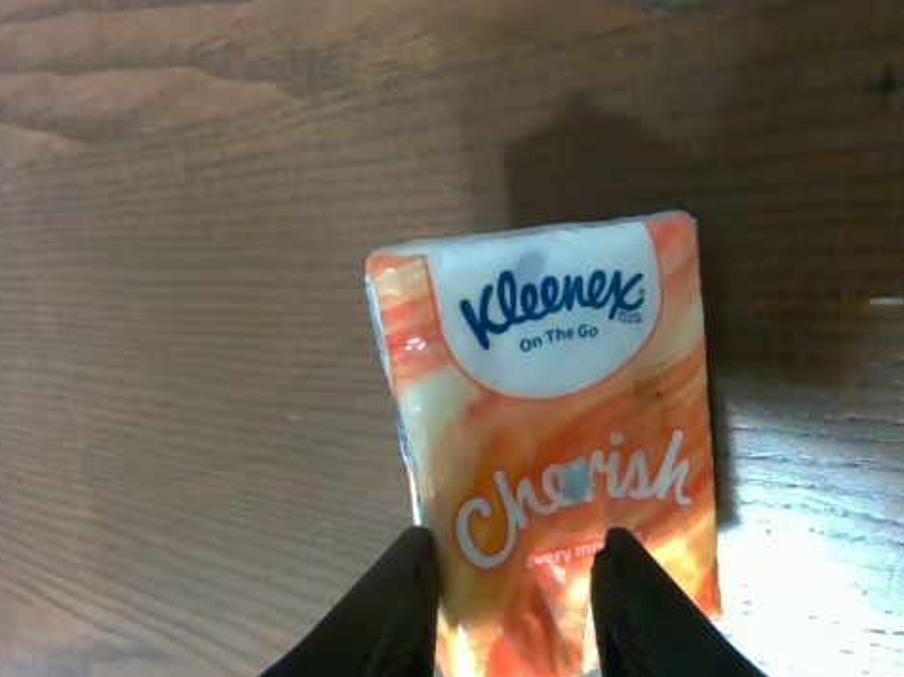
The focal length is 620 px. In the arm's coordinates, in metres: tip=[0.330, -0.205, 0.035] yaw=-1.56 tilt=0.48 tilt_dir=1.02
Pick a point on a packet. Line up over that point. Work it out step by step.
Packet: at (539, 320)
Spot straight below the gripper: (503, 561)
Offset right in the picture ≈ 0.002 m
Offset up in the picture ≈ 0.037 m
Picture right, in the arm's axes = (cos(yaw), sin(yaw)) = (cos(-1.56), sin(-1.56)) = (0.011, -1.000)
Picture up, in the arm's axes = (-sin(yaw), cos(yaw)) = (1.000, 0.011)
Move = offset right · picture right + offset up · picture up = 0.002 · (0.011, -1.000) + 0.037 · (1.000, 0.011) = (0.037, -0.002) m
Goal = tip + move = (0.330, -0.205) + (0.037, -0.002) = (0.367, -0.207) m
Length of the move = √(0.037² + (-0.002)²) = 0.037 m
Already lined up (within 0.02 m)? 0.037 ≥ 0.02, so no
